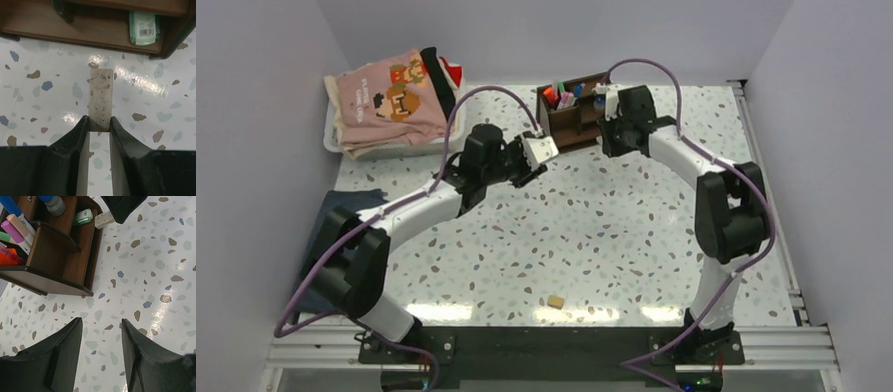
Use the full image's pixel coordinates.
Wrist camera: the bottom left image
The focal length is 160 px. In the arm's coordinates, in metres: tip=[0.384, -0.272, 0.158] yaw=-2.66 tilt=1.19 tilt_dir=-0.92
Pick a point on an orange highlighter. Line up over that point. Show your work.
Orange highlighter: pixel (1, 257)
Spot straight below the gripper: (137, 333)
Gap right in the image ~ -0.172 m
Gap up in the image ~ 0.108 m
Image right, in the arm's axes = (cos(yaw), sin(yaw)) = (cos(-2.66), sin(-2.66)) = (-0.886, -0.463)
Image up, in the arm's axes = (-sin(yaw), cos(yaw)) = (0.463, -0.886)
Move = gap right * image right + gap up * image up = -0.172 * (-0.886, -0.463) + 0.108 * (0.463, -0.886) = (0.202, -0.016) m
Goal = tip + move = (0.384, -0.272) + (0.202, -0.016) = (0.586, -0.288) m
Length of the move = sqrt(0.202**2 + (-0.016)**2) = 0.203 m
Lined up to begin with (within 0.02 m)? 0.203 >= 0.02, so no
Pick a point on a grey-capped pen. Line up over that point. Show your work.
Grey-capped pen: pixel (55, 203)
Spot straight below the gripper: (137, 333)
Gap right in the image ~ -0.108 m
Gap up in the image ~ 0.217 m
Image right, in the arm's axes = (cos(yaw), sin(yaw)) = (cos(-2.66), sin(-2.66)) = (-0.886, -0.463)
Image up, in the arm's axes = (-sin(yaw), cos(yaw)) = (0.463, -0.886)
Move = gap right * image right + gap up * image up = -0.108 * (-0.886, -0.463) + 0.217 * (0.463, -0.886) = (0.196, -0.142) m
Goal = tip + move = (0.384, -0.272) + (0.196, -0.142) = (0.580, -0.414) m
Length of the move = sqrt(0.196**2 + (-0.142)**2) = 0.242 m
Lined up to begin with (within 0.02 m)? 0.242 >= 0.02, so no
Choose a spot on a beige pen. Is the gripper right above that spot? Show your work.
Beige pen: pixel (18, 222)
Spot straight below the gripper: (137, 333)
Gap right in the image ~ -0.121 m
Gap up in the image ~ 0.140 m
Image right, in the arm's axes = (cos(yaw), sin(yaw)) = (cos(-2.66), sin(-2.66)) = (-0.886, -0.463)
Image up, in the arm's axes = (-sin(yaw), cos(yaw)) = (0.463, -0.886)
Move = gap right * image right + gap up * image up = -0.121 * (-0.886, -0.463) + 0.140 * (0.463, -0.886) = (0.172, -0.068) m
Goal = tip + move = (0.384, -0.272) + (0.172, -0.068) = (0.556, -0.340) m
Length of the move = sqrt(0.172**2 + (-0.068)**2) = 0.185 m
Lined up (within 0.02 m)? 0.185 >= 0.02, so no
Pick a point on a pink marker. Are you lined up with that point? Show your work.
Pink marker: pixel (12, 230)
Spot straight below the gripper: (137, 333)
Gap right in the image ~ -0.131 m
Gap up in the image ~ 0.130 m
Image right, in the arm's axes = (cos(yaw), sin(yaw)) = (cos(-2.66), sin(-2.66)) = (-0.886, -0.463)
Image up, in the arm's axes = (-sin(yaw), cos(yaw)) = (0.463, -0.886)
Move = gap right * image right + gap up * image up = -0.131 * (-0.886, -0.463) + 0.130 * (0.463, -0.886) = (0.176, -0.055) m
Goal = tip + move = (0.384, -0.272) + (0.176, -0.055) = (0.560, -0.327) m
Length of the move = sqrt(0.176**2 + (-0.055)**2) = 0.184 m
Lined up (within 0.02 m)? 0.184 >= 0.02, so no
